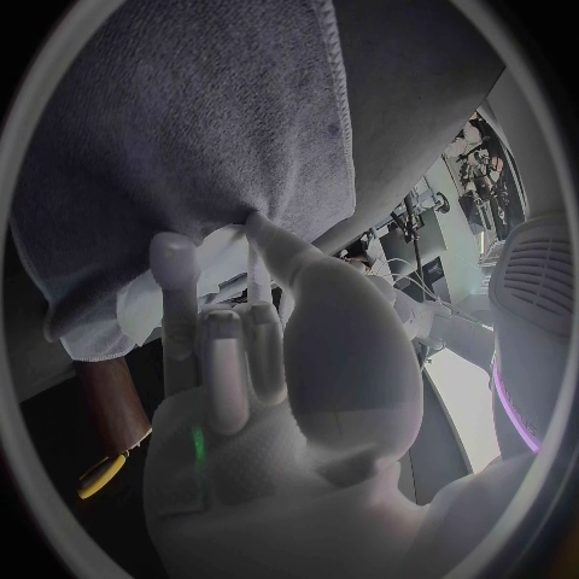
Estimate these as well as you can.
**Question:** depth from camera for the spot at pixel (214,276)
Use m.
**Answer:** 0.169 m

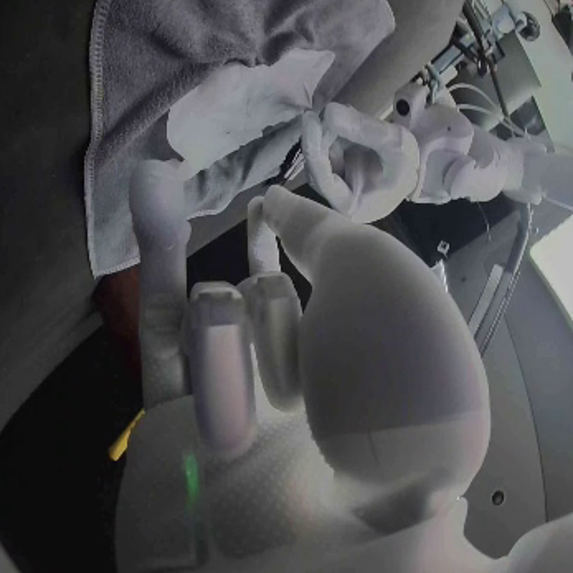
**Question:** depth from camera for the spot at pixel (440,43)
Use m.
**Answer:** 0.332 m

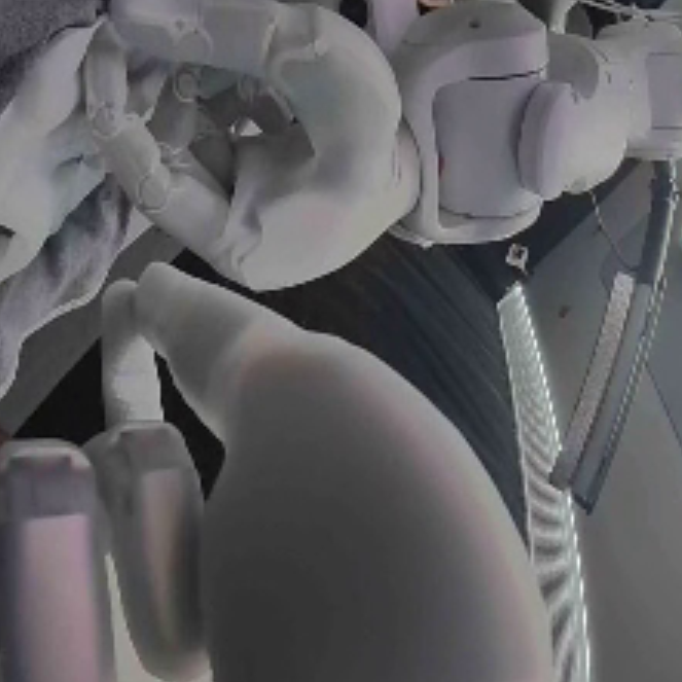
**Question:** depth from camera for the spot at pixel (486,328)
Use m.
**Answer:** 2.417 m

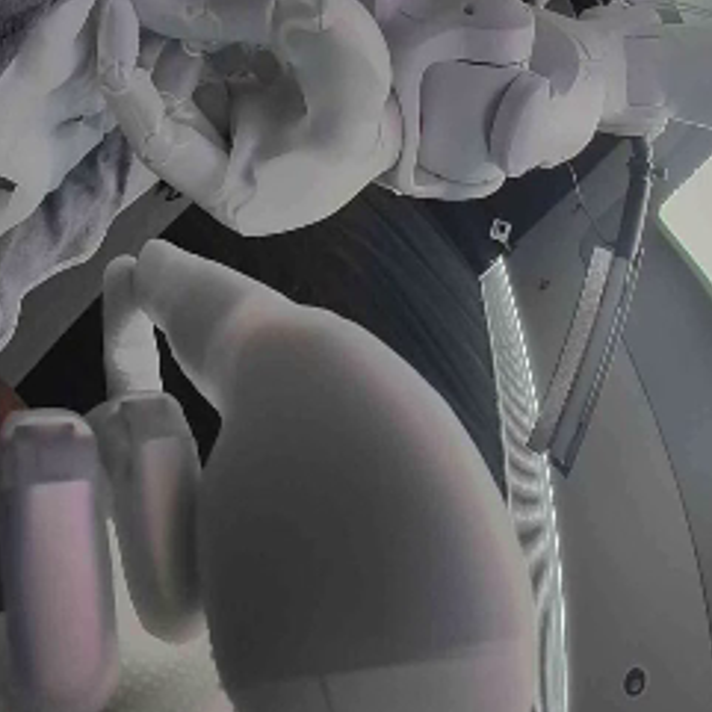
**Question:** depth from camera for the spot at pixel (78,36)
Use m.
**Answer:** 0.123 m

